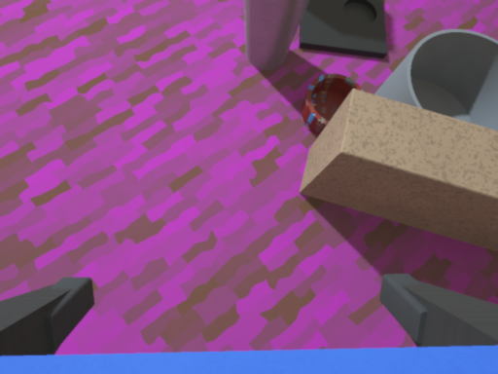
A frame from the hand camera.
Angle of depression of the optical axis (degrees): 73
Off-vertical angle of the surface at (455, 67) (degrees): 0
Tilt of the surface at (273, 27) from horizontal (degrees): 84
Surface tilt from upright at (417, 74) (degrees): 3
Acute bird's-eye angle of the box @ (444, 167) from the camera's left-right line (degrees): 16
